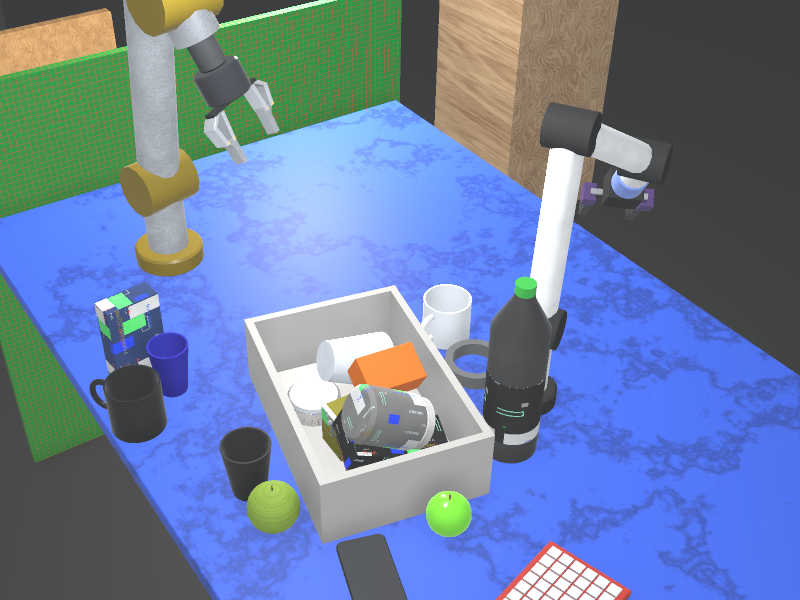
Determine the distance from the bottle at 517,373 to the cup at 246,450.
Answer:
0.41 metres
Tell me the distance between the camera and the jar at 387,418.
Answer:
1.43 metres
Please tell me the depth of the mug at 445,323 as seen from the camera.
Answer:
1.77 metres
What's the distance between pixel 226,441 and the mug at 445,323?
Answer:
0.45 metres
If you measured from the camera, would pixel 335,404 or pixel 25,482 be closer?
Answer:
pixel 335,404
